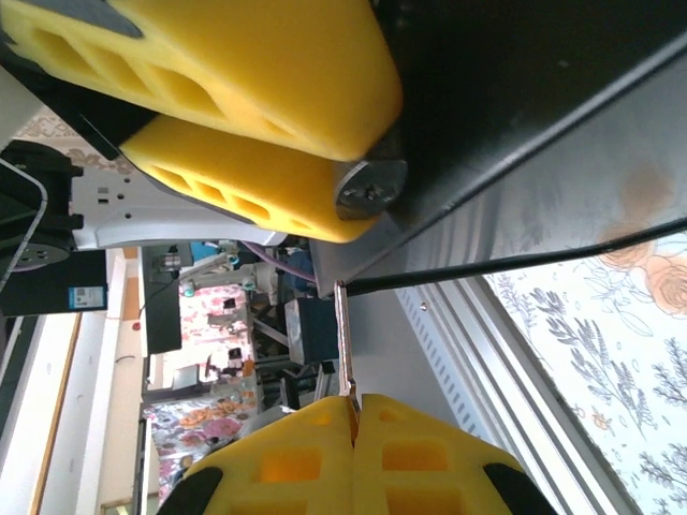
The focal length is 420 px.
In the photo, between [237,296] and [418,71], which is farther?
[237,296]

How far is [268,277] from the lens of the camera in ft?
4.797

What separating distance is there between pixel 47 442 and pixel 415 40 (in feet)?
16.087

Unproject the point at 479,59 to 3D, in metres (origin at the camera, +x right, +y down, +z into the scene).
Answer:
(0.020, -0.029, 0.062)

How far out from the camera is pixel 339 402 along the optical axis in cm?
8.5

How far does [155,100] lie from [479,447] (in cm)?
8.0

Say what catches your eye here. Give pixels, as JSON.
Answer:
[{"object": "key", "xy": [344, 343]}]

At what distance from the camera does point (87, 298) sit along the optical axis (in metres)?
0.913

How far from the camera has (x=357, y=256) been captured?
129 millimetres

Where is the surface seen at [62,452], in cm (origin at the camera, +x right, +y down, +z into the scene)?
(-265.2, 182.3, 387.0)

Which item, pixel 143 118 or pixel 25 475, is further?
pixel 25 475

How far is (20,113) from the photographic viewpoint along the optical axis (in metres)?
0.118

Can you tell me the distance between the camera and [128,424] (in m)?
4.390

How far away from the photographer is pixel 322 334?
0.804m

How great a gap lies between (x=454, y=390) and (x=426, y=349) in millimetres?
64

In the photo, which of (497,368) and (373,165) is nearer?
(373,165)

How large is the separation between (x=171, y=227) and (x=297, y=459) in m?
0.368

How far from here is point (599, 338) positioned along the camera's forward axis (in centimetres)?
25.4
